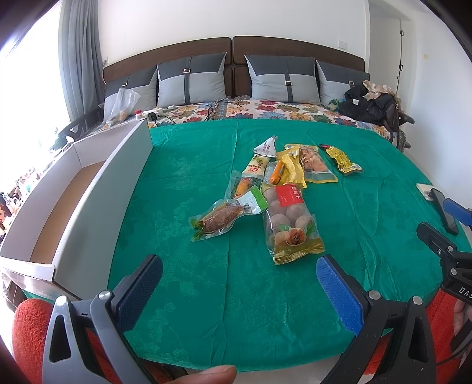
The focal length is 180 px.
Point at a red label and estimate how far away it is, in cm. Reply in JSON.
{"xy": [289, 195], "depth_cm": 24.4}
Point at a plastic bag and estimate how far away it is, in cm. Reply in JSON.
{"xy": [292, 236], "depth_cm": 20.9}
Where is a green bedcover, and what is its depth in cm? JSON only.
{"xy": [221, 304], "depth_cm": 18.9}
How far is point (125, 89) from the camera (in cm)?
104.8
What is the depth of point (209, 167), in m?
0.397
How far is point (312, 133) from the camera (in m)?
0.545
